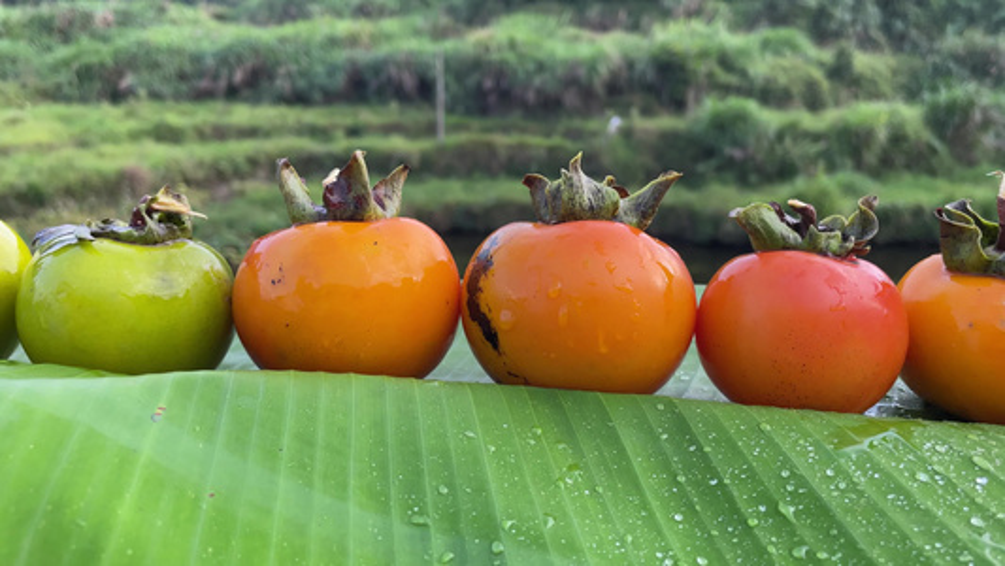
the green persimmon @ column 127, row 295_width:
64 millimetres
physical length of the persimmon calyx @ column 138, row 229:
53 millimetres
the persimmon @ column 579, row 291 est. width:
65 millimetres
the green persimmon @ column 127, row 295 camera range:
317 millimetres
